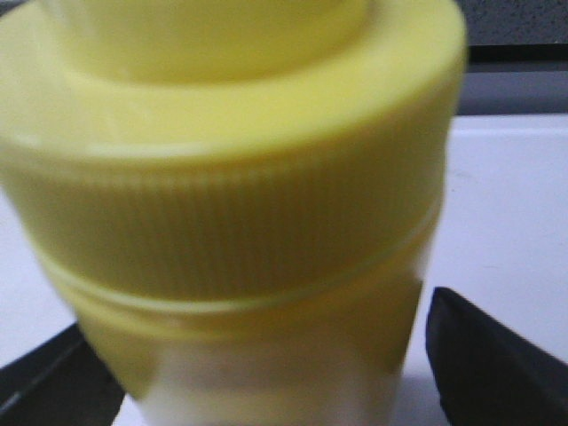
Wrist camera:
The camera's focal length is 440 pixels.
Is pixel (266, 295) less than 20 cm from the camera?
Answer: Yes.
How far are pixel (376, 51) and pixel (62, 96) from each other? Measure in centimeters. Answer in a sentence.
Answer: From pixel (376, 51) to pixel (62, 96) it is 15.1 cm.
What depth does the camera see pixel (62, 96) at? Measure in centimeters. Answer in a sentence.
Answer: The distance between the lens and pixel (62, 96) is 17.6 cm.
